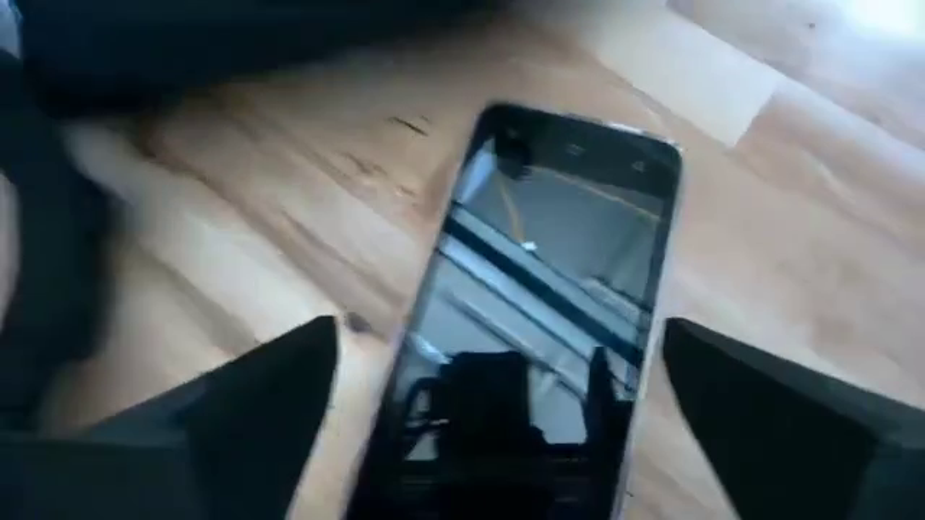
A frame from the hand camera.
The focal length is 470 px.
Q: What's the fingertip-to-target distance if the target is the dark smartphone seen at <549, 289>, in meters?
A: roughly 0.056 m
